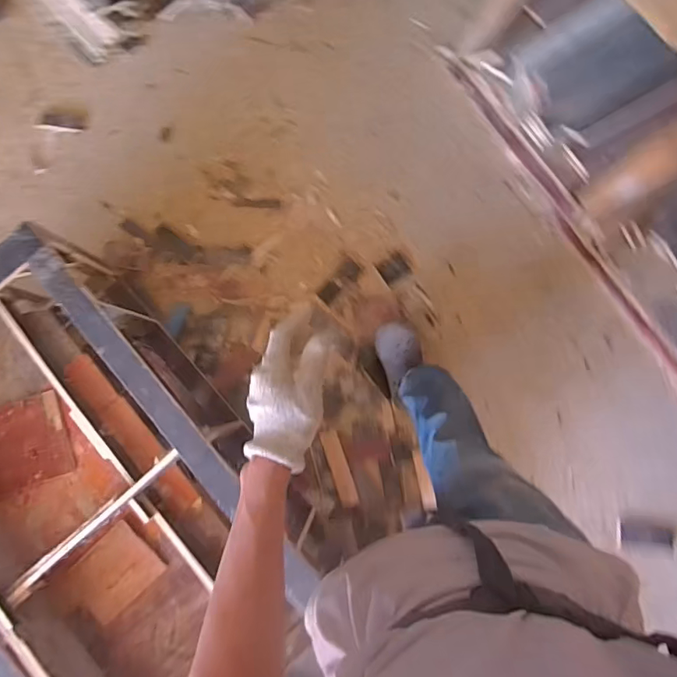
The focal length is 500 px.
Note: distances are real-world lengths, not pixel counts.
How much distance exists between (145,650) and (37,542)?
14.79 inches

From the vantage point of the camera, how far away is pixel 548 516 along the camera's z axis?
2.194 feet

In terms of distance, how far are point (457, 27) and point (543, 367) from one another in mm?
1098

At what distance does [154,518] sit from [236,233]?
890 mm

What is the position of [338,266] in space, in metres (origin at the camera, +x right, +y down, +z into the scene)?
(-0.008, -0.228, 1.595)

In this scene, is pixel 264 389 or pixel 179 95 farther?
pixel 179 95

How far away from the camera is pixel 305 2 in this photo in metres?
1.647

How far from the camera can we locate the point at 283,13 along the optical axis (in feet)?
5.394

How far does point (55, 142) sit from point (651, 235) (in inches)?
74.13

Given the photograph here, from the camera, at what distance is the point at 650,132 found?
142.4cm

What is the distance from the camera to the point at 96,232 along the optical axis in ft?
5.133

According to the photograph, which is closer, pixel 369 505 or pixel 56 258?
pixel 56 258

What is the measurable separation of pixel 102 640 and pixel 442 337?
1215mm

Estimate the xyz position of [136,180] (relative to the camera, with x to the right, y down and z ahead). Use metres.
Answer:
(-0.682, -0.528, 1.645)

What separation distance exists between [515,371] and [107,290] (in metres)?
1.290

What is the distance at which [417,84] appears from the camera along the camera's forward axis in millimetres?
1662

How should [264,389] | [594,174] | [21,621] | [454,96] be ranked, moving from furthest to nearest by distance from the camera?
[454,96]
[594,174]
[21,621]
[264,389]

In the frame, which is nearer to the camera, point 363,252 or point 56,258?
point 56,258

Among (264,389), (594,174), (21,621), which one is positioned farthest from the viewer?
(594,174)

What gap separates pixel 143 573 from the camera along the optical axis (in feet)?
3.845

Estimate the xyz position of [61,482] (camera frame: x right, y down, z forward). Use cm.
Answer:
(-69.3, 35.9, 120.7)

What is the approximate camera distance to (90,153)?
1637mm

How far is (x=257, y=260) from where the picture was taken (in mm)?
1597
